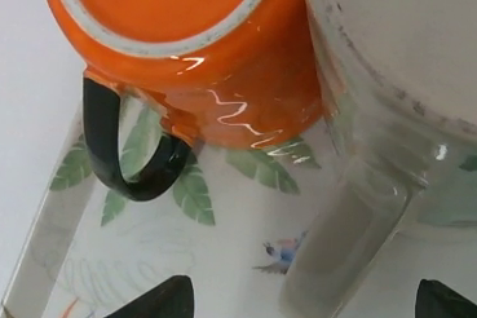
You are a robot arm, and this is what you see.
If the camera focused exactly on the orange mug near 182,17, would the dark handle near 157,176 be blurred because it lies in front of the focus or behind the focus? behind the focus
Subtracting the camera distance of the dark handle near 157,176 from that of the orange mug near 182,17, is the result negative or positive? negative
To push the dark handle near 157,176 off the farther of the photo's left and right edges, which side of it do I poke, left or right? left
